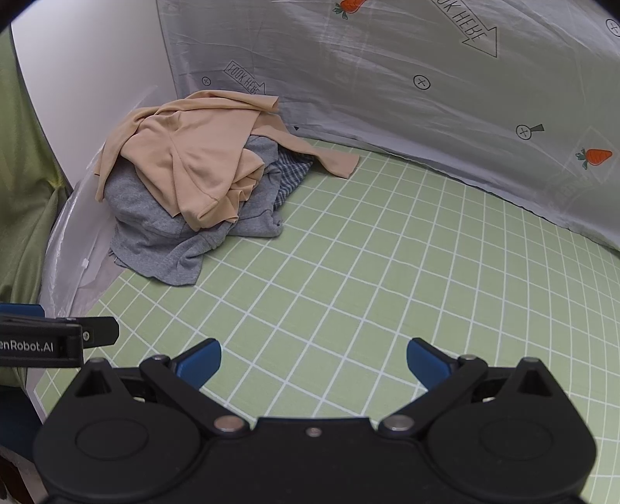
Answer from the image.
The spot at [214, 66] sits 0.54 m from the camera.
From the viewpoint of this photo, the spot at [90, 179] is 0.38 m away.
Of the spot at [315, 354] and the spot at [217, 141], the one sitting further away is the spot at [217, 141].
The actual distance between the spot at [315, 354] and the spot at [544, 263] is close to 0.36 m.
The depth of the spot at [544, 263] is 0.33 m.
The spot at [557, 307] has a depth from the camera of 0.28 m.
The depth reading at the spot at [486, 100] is 0.34 m.
